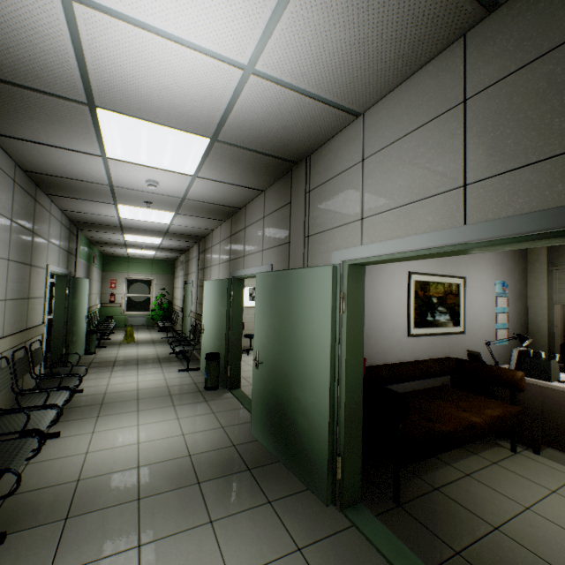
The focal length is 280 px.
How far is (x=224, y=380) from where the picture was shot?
5199 millimetres

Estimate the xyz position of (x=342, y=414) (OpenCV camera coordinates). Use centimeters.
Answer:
(51, 111, 238)

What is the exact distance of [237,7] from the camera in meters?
1.49

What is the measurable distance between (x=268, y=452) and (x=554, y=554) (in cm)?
240

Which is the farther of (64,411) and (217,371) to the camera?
(217,371)

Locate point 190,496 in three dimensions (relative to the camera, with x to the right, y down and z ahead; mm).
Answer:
(-806, 1869, 2467)

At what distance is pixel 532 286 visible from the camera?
531cm

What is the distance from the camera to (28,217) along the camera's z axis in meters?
3.97

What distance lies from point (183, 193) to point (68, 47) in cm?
259

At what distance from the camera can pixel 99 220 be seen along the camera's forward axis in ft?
20.2

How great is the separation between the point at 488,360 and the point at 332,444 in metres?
3.81

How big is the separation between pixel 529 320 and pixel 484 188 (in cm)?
540

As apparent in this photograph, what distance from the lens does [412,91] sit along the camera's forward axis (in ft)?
6.30

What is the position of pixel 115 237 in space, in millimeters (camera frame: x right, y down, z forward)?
(-4862, -1296, 8211)

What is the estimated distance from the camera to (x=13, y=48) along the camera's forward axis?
5.87ft

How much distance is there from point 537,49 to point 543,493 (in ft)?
11.7

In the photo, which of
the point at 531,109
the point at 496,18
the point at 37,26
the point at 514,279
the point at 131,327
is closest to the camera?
the point at 531,109

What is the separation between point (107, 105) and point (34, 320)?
382 cm

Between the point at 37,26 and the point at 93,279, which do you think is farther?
the point at 93,279

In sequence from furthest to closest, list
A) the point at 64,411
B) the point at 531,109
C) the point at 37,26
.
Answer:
the point at 64,411 → the point at 37,26 → the point at 531,109

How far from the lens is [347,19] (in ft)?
5.05

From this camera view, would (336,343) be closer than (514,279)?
Yes

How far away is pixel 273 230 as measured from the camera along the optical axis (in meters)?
3.83
